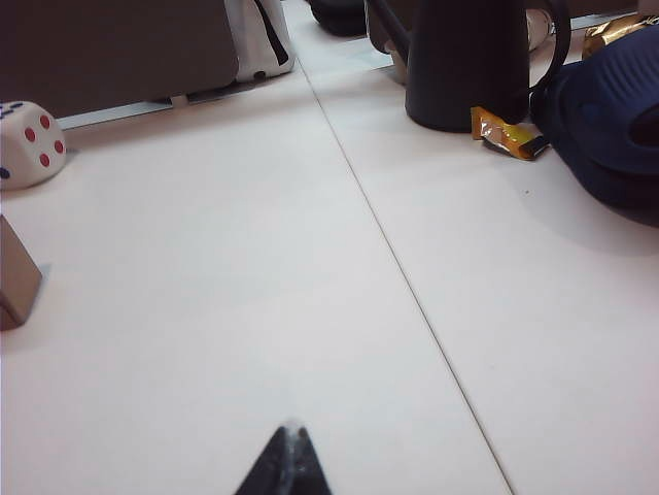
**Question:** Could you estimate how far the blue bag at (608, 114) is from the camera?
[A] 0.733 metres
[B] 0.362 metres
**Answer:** [B] 0.362 metres

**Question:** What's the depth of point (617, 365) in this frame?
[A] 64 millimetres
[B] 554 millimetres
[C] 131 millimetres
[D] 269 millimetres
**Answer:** [D] 269 millimetres

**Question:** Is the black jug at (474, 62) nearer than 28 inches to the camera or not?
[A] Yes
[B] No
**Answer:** [A] Yes

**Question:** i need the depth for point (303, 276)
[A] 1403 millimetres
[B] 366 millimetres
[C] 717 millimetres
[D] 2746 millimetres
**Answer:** [B] 366 millimetres

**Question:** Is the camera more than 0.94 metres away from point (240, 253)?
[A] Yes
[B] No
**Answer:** [B] No

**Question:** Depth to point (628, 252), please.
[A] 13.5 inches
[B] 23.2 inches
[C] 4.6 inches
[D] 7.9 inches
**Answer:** [A] 13.5 inches

